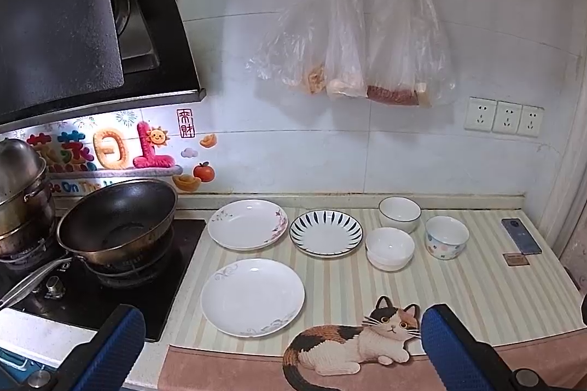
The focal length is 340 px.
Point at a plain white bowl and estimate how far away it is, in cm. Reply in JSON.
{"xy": [389, 248], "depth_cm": 74.3}
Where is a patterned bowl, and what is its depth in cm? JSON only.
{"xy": [446, 236], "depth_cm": 75.8}
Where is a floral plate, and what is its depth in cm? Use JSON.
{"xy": [246, 224], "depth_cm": 89.1}
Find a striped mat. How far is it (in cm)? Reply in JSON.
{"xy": [470, 301], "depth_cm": 62.1}
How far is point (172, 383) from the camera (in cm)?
50.8
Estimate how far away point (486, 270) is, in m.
0.692
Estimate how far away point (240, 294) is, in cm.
68.9
